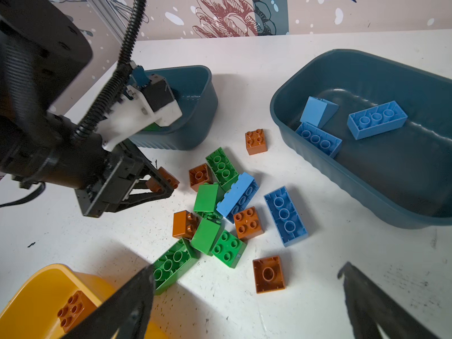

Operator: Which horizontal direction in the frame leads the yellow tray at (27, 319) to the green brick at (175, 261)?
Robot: right
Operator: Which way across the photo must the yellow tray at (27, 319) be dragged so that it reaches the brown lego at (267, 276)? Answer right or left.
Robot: right
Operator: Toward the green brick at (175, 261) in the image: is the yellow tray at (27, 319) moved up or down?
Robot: up
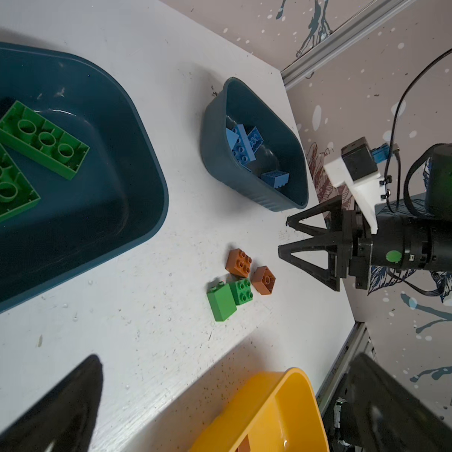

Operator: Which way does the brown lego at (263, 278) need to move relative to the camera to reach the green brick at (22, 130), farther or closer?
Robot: closer
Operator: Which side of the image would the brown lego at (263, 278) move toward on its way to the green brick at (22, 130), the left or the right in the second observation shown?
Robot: left
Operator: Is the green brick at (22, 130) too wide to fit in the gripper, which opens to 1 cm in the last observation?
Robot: Yes
